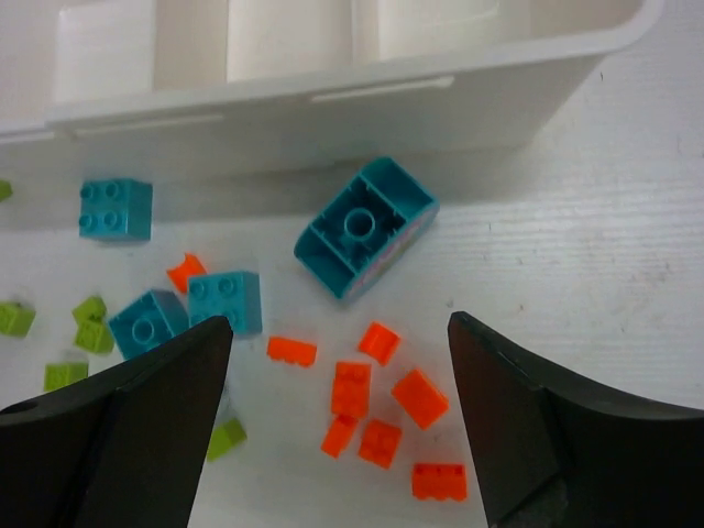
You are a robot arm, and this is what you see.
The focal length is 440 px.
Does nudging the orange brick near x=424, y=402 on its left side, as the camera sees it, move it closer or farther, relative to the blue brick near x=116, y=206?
farther
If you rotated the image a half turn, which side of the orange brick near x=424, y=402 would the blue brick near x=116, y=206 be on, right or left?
right
